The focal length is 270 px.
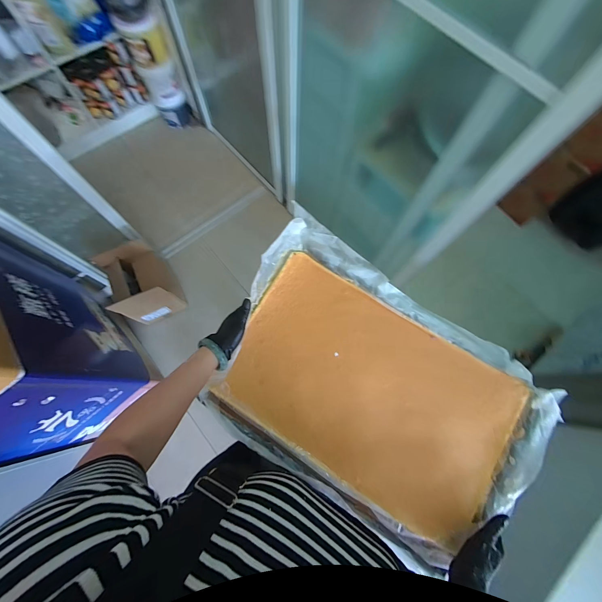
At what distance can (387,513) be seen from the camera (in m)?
0.506

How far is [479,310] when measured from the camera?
1594 mm

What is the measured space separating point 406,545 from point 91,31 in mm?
2520

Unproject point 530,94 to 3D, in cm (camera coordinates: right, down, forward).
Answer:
(41.7, -37.4, 49.7)

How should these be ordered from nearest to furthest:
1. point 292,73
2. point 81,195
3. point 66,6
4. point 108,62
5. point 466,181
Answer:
point 466,181 → point 292,73 → point 81,195 → point 66,6 → point 108,62

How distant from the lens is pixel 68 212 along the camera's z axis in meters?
1.120

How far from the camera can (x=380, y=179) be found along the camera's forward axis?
3.266 feet

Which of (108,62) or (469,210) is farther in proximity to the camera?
(108,62)

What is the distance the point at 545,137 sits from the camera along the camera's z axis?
1.657 feet

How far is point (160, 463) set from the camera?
3.918 feet

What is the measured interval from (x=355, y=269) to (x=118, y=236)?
1.275m

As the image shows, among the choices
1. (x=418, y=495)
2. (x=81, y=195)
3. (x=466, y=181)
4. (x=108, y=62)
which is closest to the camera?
(x=418, y=495)

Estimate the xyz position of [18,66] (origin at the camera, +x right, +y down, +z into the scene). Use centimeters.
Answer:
(-149.8, -124.2, 145.6)

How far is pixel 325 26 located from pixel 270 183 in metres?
1.041

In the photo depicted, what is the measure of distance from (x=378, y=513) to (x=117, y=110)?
100.48 inches

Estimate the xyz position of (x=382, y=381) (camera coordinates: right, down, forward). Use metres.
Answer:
(0.167, 0.166, 0.566)

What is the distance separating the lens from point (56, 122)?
5.794ft

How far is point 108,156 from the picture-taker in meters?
1.980

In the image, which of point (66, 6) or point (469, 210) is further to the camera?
point (66, 6)

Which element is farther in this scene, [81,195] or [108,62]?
[108,62]

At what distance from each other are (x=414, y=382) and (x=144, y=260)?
130.7 cm

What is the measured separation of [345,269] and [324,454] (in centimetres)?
37.5

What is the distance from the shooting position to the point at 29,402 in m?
0.681
